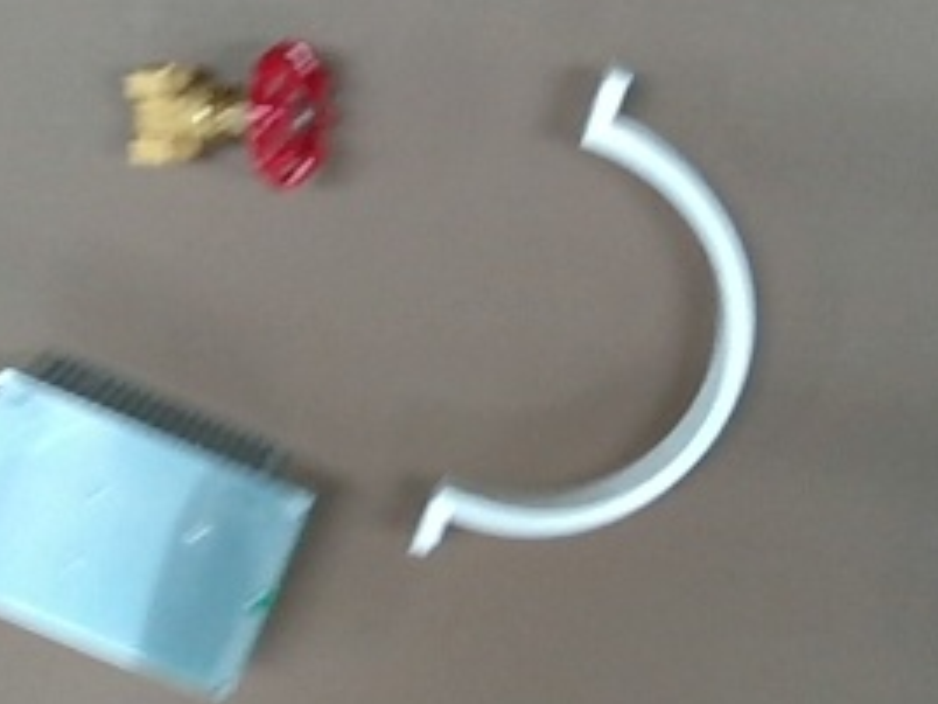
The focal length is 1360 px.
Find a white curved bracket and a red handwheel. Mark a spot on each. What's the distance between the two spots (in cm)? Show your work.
White curved bracket: at (624, 141), depth ≈ 48.4 cm
Red handwheel: at (288, 96), depth ≈ 47.7 cm
Offset in the image plane ≈ 12.0 cm
Depth offset = 48.4 - 47.7 = 0.7 cm
Total distance = √(offset in the image plane² + depth offset²) = √(12.0² + 0.7²) = 12.0 cm
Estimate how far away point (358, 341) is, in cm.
54.1
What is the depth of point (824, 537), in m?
0.546
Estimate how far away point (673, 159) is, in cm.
49.5
